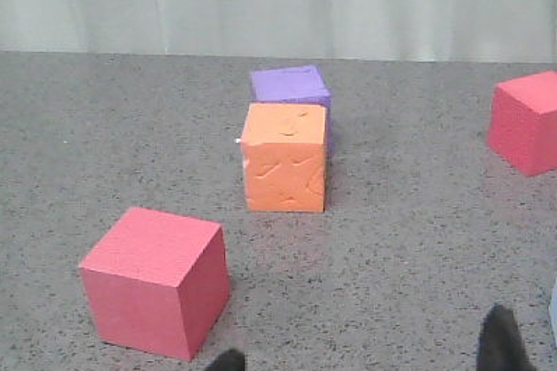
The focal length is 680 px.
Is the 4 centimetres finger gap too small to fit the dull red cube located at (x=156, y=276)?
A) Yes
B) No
A) Yes
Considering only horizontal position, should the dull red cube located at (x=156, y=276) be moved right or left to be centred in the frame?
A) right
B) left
A) right
